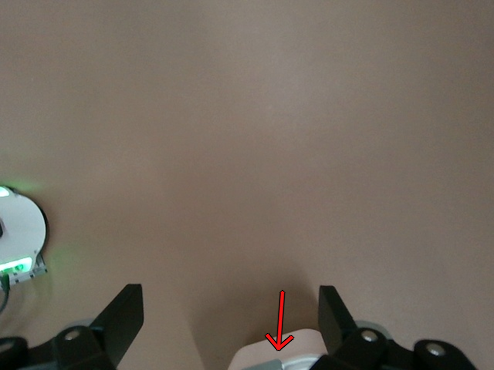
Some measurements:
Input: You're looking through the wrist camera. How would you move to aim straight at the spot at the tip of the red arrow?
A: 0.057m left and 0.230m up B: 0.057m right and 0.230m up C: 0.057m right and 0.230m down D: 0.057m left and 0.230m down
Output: C
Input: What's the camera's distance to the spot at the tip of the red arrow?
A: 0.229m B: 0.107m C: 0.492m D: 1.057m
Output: C
